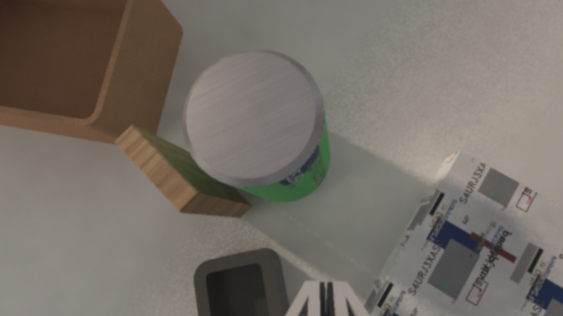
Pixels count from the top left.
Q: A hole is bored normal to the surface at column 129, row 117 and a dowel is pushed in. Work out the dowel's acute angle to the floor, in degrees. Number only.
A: 0
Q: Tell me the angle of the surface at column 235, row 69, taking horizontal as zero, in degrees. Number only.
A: 0
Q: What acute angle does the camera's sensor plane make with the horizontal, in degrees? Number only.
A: 15
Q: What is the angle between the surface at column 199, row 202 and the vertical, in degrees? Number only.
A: 0
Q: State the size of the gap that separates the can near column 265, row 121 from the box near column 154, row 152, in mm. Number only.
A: 9
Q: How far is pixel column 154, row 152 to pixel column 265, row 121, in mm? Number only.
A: 61
